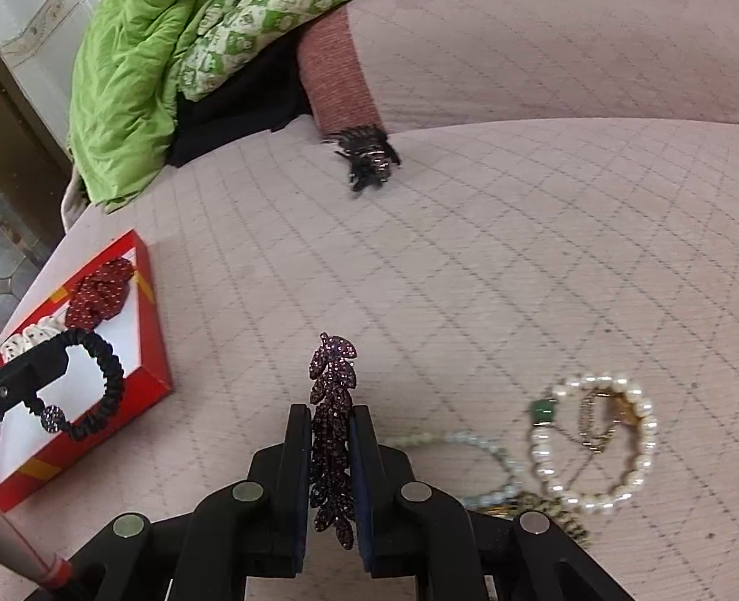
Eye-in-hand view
Operator: How far is point (558, 150) located from point (252, 344)?
1. 0.187 metres
2. 0.313 metres
3. 0.112 metres
Robot: 2
Operator: How far is point (534, 238) located from point (390, 505)?
1. 0.117 metres
2. 0.220 metres
Robot: 2
Operator: How far is point (366, 97) located from point (377, 69)?
1. 0.231 metres
2. 0.072 metres
3. 0.040 metres
4. 0.129 metres
Robot: 3
Operator: Camera distance of point (534, 238)?
1. 0.246 metres
2. 1.502 metres
3. 0.822 metres
4. 0.450 metres
Robot: 1
Operator: Depth comparison between point (243, 119) and point (377, 69): which is farther?
1. point (377, 69)
2. point (243, 119)
Robot: 2
Operator: What's the z-distance of point (366, 97) from the camera?
1. 0.430 metres
2. 0.630 metres
Robot: 1
Operator: Looking at this photo, what's the depth of point (558, 150)?
1. 0.652 metres
2. 0.149 metres
3. 0.311 metres
4. 0.071 metres
Robot: 3
